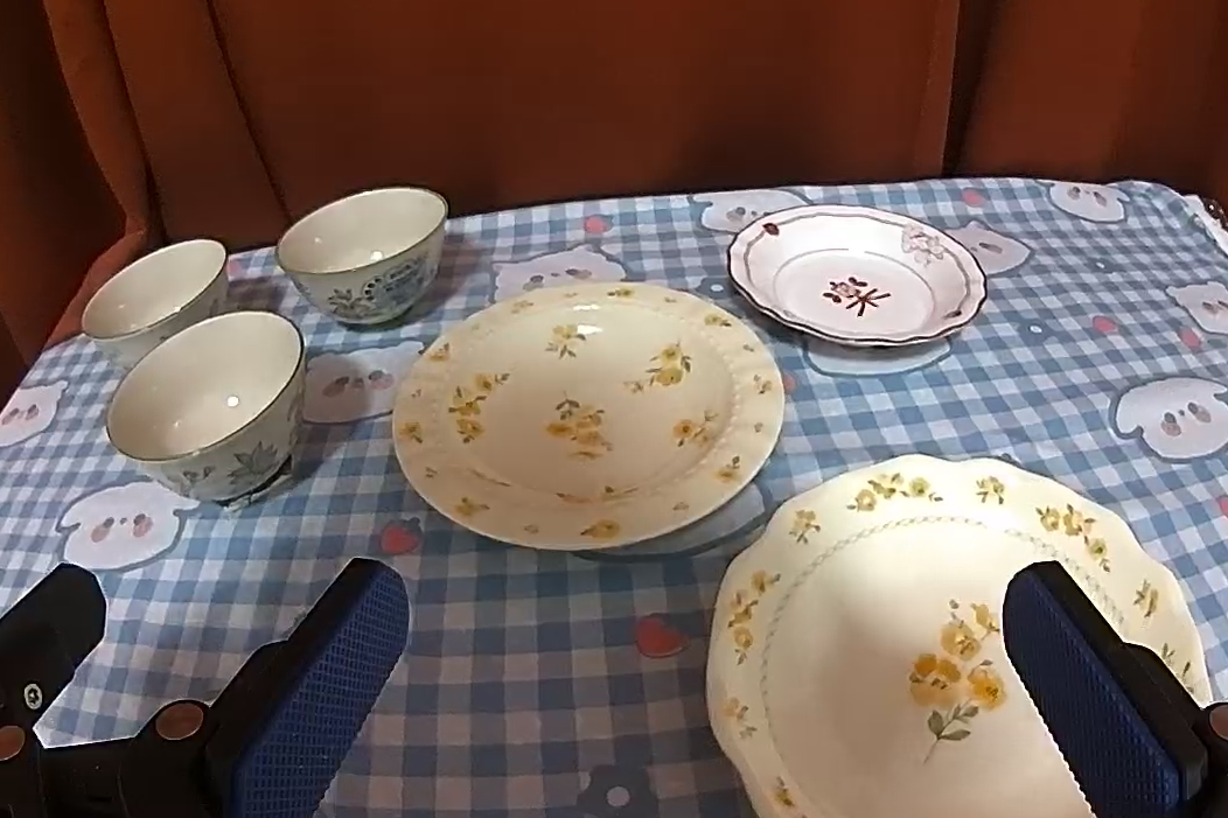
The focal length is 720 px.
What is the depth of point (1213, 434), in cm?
38.3
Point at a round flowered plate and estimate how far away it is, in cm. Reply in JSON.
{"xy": [584, 410], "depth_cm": 39.4}
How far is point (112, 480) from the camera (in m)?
0.340
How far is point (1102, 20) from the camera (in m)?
0.541
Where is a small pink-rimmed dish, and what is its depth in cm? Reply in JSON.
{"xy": [853, 288], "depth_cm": 49.2}
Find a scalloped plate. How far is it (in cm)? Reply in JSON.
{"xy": [894, 670], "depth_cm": 27.0}
